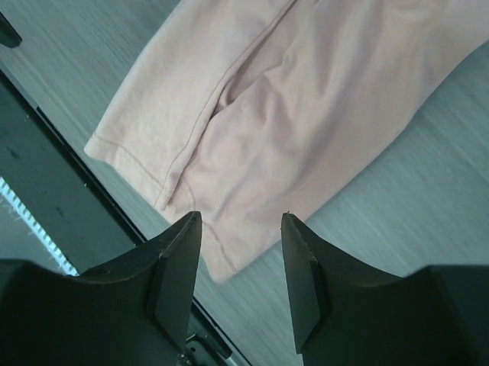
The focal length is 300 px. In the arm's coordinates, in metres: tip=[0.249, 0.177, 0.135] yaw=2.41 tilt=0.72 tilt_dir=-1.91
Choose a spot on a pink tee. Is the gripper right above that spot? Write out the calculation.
Pink tee: at (306, 107)
Where the gripper would land: (284, 176)
Gap right in the picture: about 0.015 m
Gap up in the picture: about 0.057 m
Picture right, in the arm's axes = (cos(yaw), sin(yaw)) = (cos(2.41), sin(2.41)) = (-0.744, 0.668)
Picture up, in the arm's axes = (-sin(yaw), cos(yaw)) = (-0.668, -0.744)
Move = gap right * picture right + gap up * picture up = 0.015 * (-0.744, 0.668) + 0.057 * (-0.668, -0.744) = (-0.049, -0.032) m
Target = tip + move = (0.249, 0.177) + (-0.049, -0.032) = (0.200, 0.145) m
Length of the move = sqrt((-0.049)^2 + (-0.032)^2) = 0.059 m
Lined up (within 0.02 m)? 0.059 >= 0.02, so no
